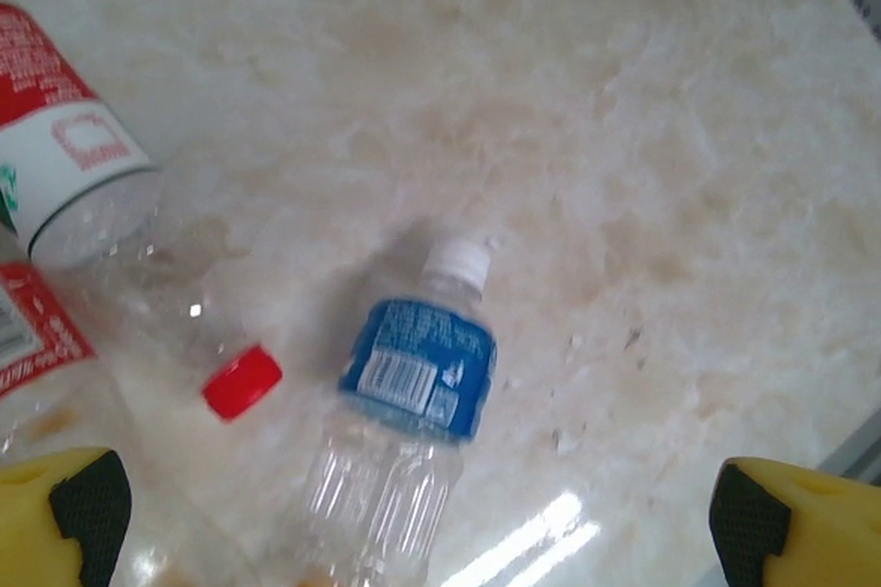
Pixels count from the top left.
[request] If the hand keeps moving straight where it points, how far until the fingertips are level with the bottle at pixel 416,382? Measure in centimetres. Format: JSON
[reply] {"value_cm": 12.3}
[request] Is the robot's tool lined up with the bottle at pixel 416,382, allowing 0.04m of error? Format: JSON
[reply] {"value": false}
